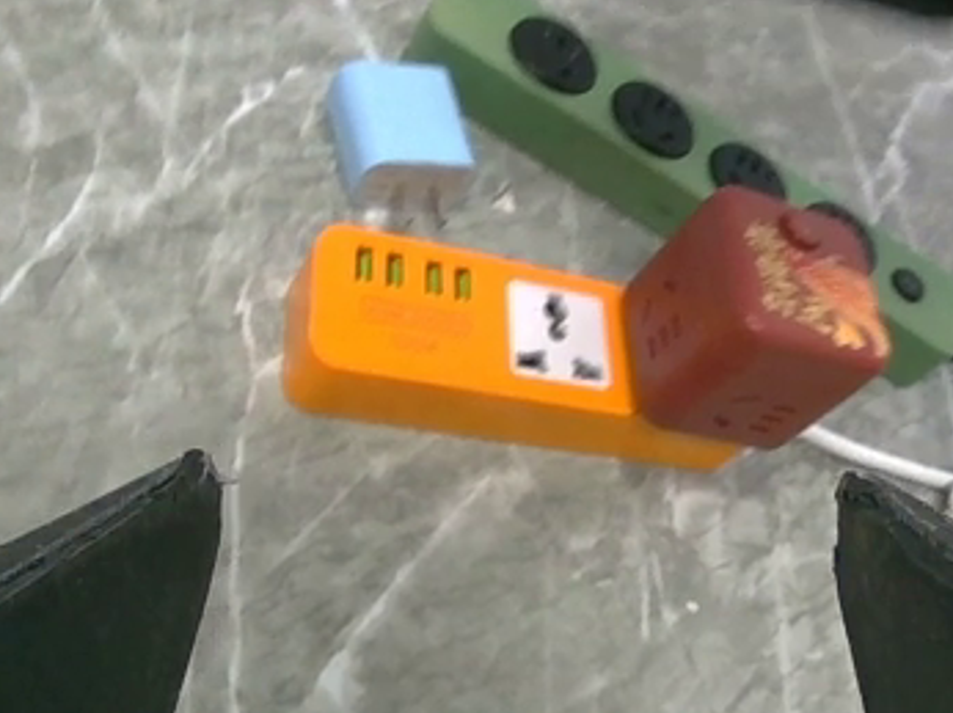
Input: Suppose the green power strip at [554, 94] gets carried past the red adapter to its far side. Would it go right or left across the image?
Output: right
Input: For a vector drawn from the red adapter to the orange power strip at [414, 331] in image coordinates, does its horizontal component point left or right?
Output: left
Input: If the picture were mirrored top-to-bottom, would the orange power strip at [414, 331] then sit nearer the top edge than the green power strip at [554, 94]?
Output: yes
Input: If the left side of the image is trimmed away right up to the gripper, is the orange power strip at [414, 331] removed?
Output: yes
